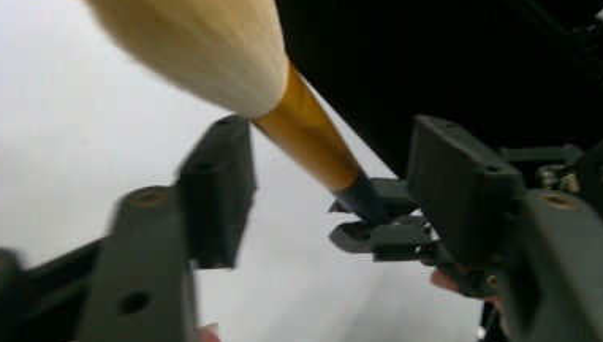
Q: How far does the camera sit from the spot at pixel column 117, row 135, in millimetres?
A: 252 mm
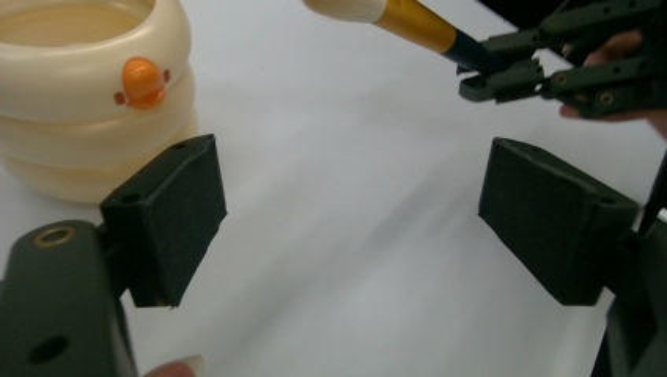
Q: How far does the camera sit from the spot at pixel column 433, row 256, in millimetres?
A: 237 mm
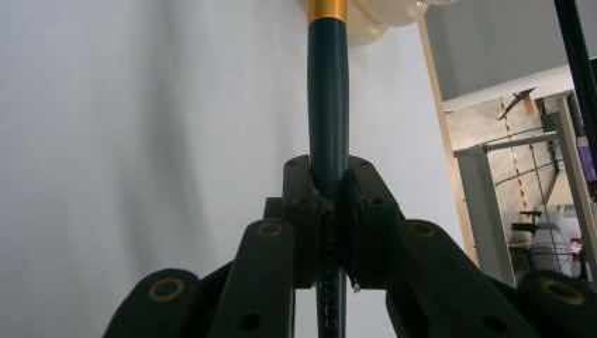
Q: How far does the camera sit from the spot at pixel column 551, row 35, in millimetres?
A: 1203 mm
